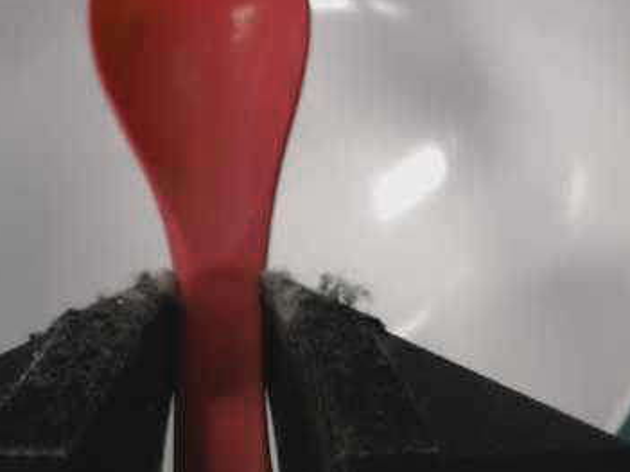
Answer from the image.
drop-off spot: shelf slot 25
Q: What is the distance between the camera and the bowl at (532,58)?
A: approximately 22.4 cm
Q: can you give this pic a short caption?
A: gripper holding a red utensil
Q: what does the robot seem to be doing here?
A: it seems to be holding a red utensil over a shiny white surface.
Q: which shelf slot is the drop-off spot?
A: slot 25
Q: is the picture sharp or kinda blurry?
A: pretty blurry, with bright glare spots
